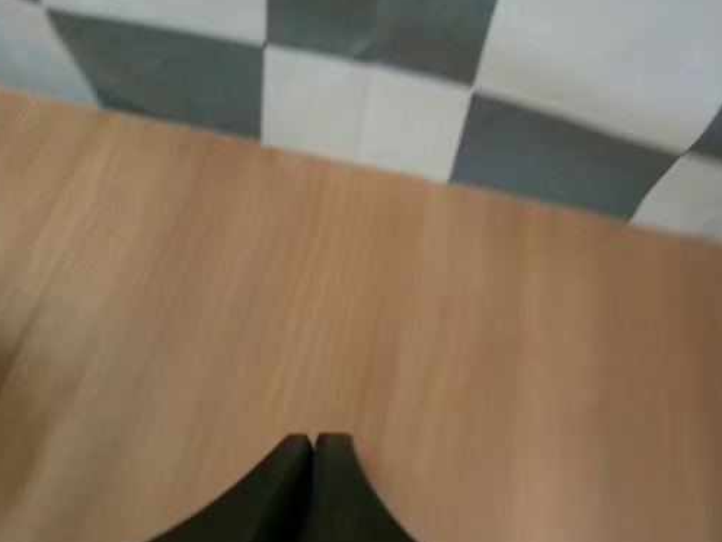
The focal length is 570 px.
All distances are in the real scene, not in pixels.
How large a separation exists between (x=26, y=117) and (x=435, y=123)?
32.5cm

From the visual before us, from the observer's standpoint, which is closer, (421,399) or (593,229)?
(421,399)

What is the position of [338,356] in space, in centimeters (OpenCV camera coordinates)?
(-1.5, 5.7, 37.8)

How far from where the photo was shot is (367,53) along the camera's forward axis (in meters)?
0.410

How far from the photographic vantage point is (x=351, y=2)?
15.18 inches

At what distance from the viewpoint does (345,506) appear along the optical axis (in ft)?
0.269

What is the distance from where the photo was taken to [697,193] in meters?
0.421

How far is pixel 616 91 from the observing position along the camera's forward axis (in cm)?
37.6

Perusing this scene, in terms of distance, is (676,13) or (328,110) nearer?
(676,13)

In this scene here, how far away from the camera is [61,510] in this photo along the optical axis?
0.315 metres

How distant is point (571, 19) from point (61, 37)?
1.213 ft

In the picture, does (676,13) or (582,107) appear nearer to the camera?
(676,13)

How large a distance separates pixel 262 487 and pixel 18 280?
37.0cm

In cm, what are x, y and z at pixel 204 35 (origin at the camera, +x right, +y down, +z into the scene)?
(-11.3, -17.1, 42.1)

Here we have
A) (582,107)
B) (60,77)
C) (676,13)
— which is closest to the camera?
(676,13)

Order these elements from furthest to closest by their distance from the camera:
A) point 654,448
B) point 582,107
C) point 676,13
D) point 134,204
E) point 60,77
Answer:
1. point 60,77
2. point 134,204
3. point 582,107
4. point 654,448
5. point 676,13

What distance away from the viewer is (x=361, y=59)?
16.31 inches

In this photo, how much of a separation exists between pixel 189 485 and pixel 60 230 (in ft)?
0.687

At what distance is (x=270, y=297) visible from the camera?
1.301ft

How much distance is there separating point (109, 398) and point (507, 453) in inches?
9.94

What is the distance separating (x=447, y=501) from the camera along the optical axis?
13.17 inches

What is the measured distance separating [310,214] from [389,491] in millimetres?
211

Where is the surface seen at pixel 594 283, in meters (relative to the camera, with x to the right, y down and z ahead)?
(0.179, 0.010, 0.426)
